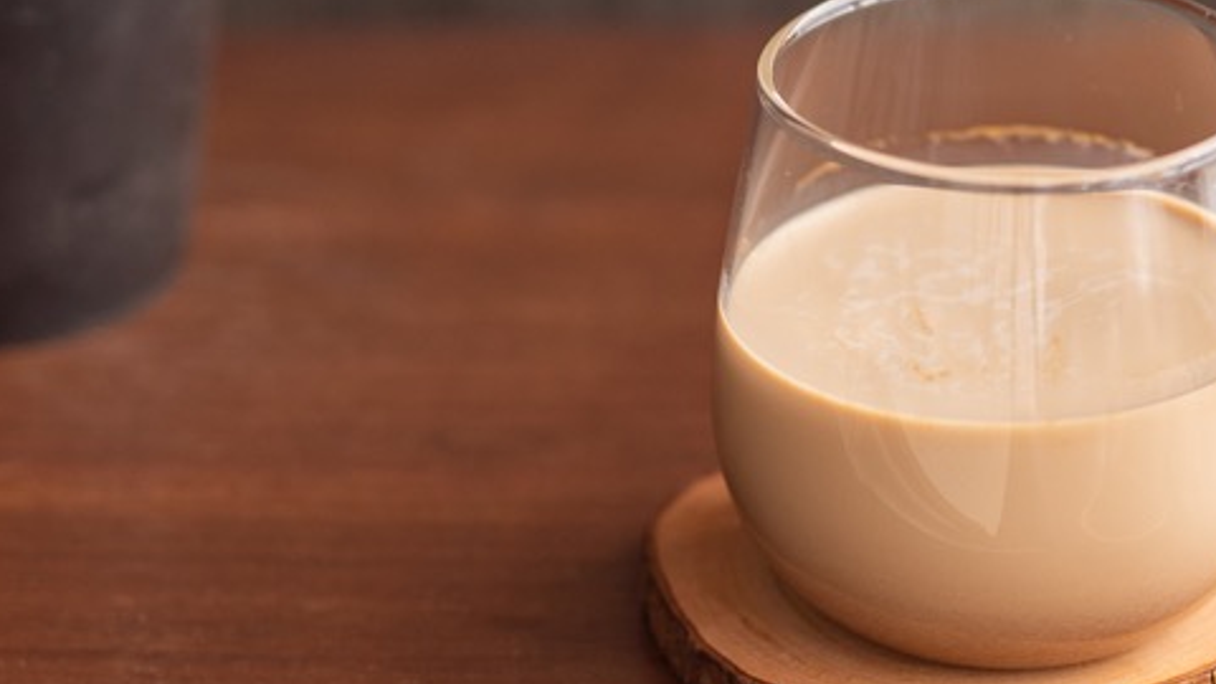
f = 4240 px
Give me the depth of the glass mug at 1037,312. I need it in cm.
58.6

